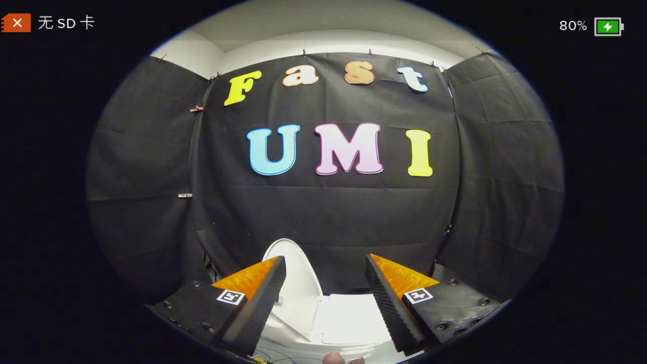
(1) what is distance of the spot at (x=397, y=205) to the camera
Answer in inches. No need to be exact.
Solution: approx. 34 inches
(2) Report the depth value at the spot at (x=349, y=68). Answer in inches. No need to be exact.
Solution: approx. 33 inches
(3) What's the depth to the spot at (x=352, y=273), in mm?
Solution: approx. 921 millimetres
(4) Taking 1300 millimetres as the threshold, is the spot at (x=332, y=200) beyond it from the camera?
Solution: no
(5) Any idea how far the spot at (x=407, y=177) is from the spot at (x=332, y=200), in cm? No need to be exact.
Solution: approx. 45 centimetres
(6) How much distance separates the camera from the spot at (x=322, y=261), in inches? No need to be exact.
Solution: approx. 36 inches
